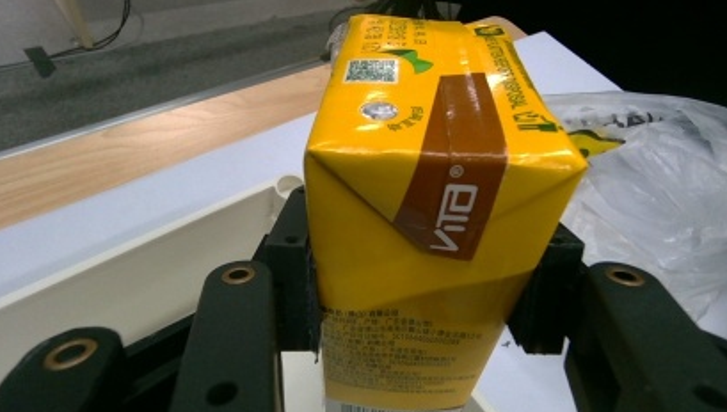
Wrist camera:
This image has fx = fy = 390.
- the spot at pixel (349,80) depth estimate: 7.6 cm
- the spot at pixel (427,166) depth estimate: 6.0 cm
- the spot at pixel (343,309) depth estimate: 8.4 cm
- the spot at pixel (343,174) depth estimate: 6.2 cm
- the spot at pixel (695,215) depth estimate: 39.0 cm
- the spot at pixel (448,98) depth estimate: 7.1 cm
